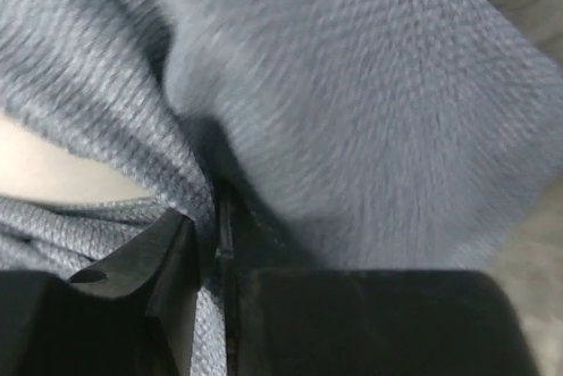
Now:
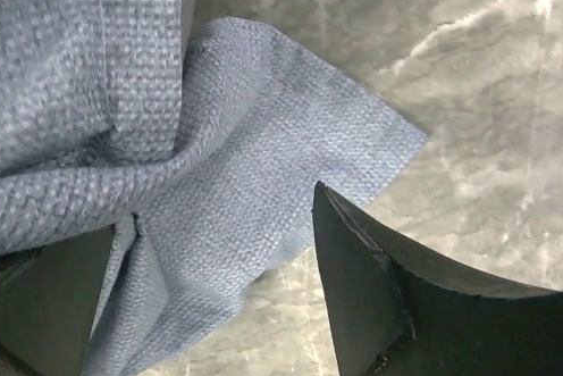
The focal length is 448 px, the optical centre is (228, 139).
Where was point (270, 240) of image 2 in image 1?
hidden
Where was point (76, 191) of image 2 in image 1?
moved
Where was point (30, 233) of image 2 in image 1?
moved
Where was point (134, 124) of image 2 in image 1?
moved
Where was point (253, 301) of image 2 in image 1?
hidden
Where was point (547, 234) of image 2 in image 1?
out of view
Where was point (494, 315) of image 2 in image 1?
on the gripper
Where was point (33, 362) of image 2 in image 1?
on the gripper
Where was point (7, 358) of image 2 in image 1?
on the gripper
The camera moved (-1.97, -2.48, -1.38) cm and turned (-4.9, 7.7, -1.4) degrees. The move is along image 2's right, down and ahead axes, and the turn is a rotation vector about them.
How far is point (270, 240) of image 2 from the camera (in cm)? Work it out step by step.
Same point in image 1: hidden, so can't triangulate
Estimated depth ~ 22.0 cm
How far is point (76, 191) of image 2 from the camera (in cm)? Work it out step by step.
Same point in image 1: it moved, so can't triangulate
Estimated depth ~ 9.3 cm
